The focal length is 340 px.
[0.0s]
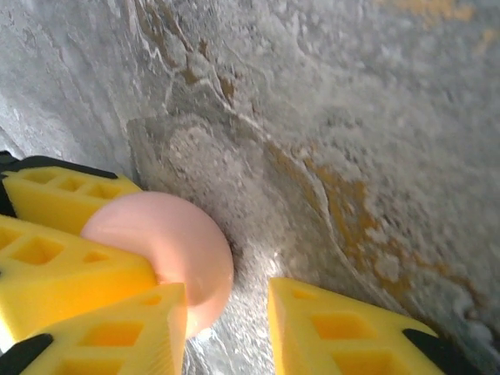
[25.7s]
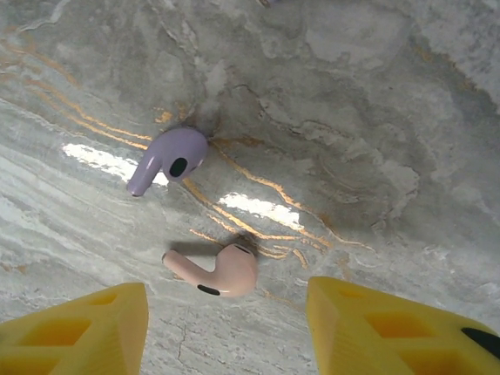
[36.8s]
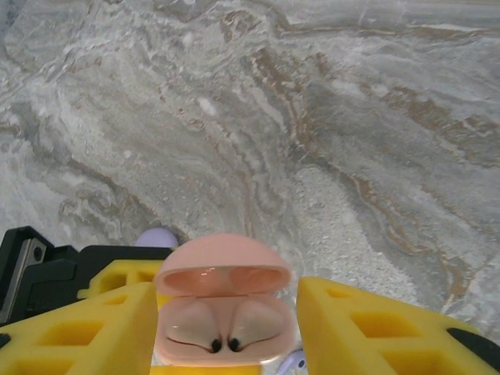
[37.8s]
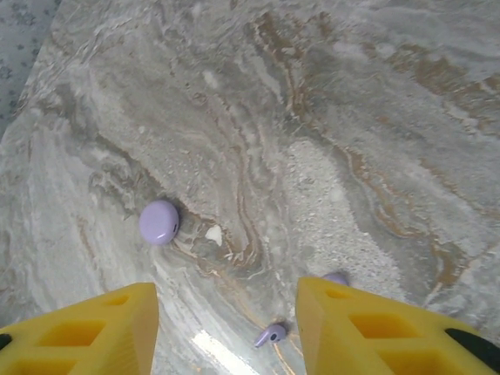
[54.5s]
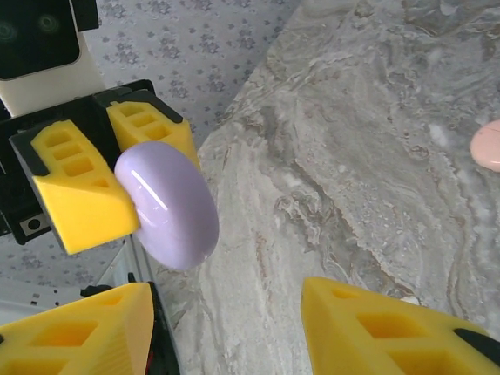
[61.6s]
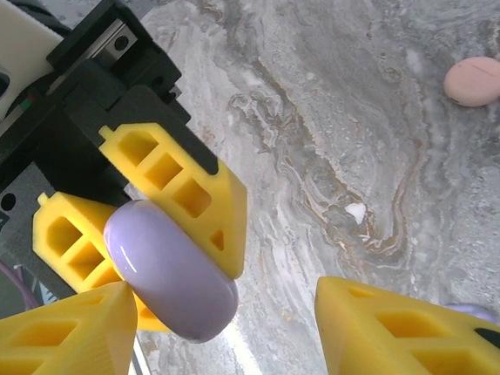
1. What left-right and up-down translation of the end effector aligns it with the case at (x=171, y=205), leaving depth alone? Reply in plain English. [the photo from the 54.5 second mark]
I'd say 17 mm to the left and 17 mm up.
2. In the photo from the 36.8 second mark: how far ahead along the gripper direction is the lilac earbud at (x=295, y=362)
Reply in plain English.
Approx. 113 mm.
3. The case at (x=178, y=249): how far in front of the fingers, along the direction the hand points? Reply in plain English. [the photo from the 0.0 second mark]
About 6 mm.
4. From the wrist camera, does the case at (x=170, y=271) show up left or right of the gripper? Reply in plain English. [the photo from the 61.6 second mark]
left
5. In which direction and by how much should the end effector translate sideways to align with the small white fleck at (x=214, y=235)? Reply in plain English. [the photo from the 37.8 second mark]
10 mm to the left.
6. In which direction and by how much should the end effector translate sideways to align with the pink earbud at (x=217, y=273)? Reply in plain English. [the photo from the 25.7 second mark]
That's 3 mm to the left.
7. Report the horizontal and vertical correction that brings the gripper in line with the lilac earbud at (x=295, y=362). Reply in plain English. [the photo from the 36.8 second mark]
The move is 60 mm to the right and 199 mm down.
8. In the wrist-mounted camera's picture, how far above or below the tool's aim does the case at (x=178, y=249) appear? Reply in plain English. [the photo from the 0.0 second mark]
Around 11 mm up, I think.
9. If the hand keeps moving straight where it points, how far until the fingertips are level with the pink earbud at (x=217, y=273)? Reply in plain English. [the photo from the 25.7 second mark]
The pink earbud at (x=217, y=273) is 18 mm ahead.
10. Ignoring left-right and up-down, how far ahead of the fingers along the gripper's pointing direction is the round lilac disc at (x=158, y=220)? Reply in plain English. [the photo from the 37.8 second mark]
233 mm forward.
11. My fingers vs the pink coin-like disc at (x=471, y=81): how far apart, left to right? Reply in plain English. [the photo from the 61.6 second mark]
That's 233 mm to the right.
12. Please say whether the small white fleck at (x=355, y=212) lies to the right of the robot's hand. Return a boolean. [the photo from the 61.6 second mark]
true
